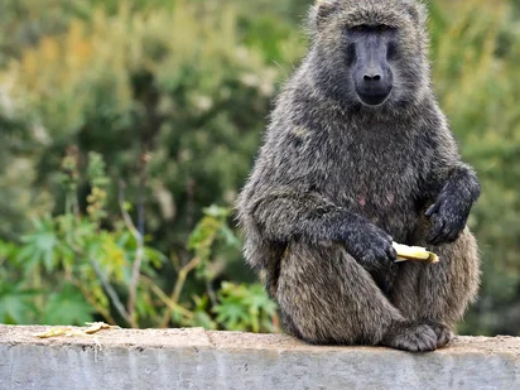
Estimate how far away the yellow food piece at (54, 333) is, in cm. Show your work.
Opposite edges: (34, 335), (71, 329)
Real size ≈ 14.9 cm
Size in pixels = √((71 − 34)² + (335 − 329)²) = 37 px
Focal length ≈ 1230 px
Distance = focal length × real size ÷ size in pixels = 1230 × 14.9 ÷ 37 = 495.3 cm
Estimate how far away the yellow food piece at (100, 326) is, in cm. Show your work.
Opposite edges: (83, 329), (114, 325)
Real size ≈ 12.8 cm
Size in pixels = √((114 − 83)² + (329 − 325)²) = 31 px
Distance = focal length × real size ÷ size in pixels = 1230 × 12.8 ÷ 31 = 507.9 cm
